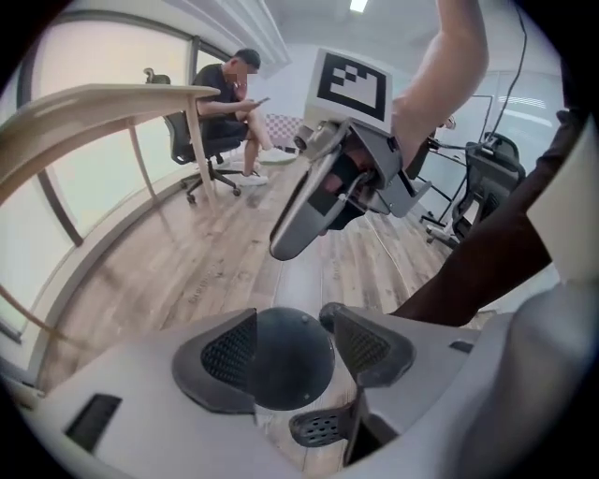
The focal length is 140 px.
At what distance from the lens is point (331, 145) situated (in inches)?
4.02

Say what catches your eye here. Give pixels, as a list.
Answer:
- seated person [229,98]

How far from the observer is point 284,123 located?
2.036 m

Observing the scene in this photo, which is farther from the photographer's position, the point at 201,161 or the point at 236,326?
the point at 201,161

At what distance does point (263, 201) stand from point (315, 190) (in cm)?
106.2

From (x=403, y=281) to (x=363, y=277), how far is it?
0.279m

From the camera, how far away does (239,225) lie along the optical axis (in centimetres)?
84.8

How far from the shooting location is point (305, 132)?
0.132 metres

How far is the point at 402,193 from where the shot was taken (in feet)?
0.411

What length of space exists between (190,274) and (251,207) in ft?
2.093

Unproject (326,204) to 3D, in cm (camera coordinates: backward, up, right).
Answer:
(-11.7, 3.0, 2.5)

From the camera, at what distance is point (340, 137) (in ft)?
0.321

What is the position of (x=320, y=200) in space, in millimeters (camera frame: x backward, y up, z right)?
(-116, 33, 20)

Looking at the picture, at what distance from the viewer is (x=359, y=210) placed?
0.522 ft

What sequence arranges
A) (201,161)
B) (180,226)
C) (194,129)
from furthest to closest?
1. (180,226)
2. (201,161)
3. (194,129)

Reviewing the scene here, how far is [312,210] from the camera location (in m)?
0.117

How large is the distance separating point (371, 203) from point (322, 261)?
0.617 metres

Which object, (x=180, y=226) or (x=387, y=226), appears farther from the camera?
(x=387, y=226)
